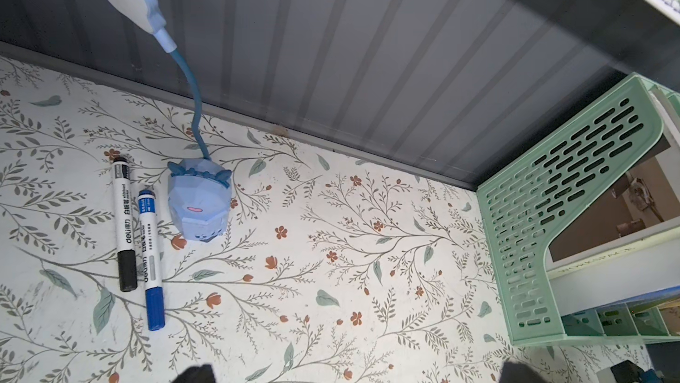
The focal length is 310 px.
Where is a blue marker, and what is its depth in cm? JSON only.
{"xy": [147, 198], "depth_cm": 34.2}
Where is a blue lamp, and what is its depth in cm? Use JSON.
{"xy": [200, 195], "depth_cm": 29.3}
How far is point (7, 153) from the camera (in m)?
0.322
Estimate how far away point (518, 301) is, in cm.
46.7
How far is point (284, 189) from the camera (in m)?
0.429
